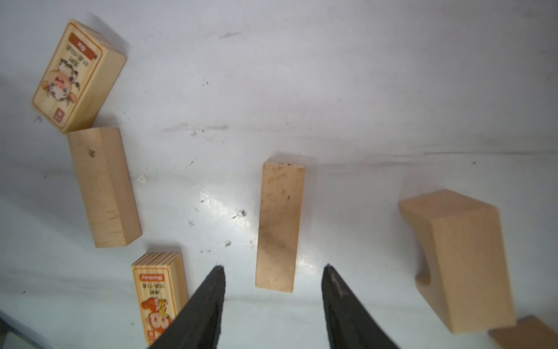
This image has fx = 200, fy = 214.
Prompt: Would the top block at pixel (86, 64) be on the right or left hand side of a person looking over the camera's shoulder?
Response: left

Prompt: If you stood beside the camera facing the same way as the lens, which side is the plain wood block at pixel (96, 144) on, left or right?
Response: left

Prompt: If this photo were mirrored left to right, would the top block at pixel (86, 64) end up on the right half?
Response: yes

